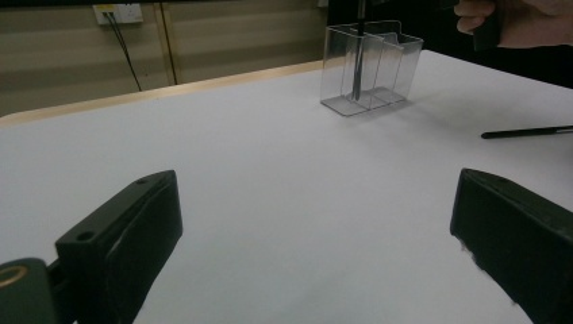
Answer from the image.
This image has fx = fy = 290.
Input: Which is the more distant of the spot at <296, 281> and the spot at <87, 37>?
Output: the spot at <87, 37>
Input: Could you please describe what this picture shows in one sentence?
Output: Two dark gripper fingers frame a view of a table, where a hand is at the upper right near a clear divided holder with a dark stick-like object in it, and another thin dark object lies at the right.
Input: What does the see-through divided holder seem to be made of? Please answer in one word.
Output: Plastic
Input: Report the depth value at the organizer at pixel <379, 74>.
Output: 37.2 centimetres
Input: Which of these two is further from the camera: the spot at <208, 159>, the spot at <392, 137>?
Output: the spot at <392, 137>
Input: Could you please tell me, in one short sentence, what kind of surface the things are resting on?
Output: They are resting on a plain white tabletop.
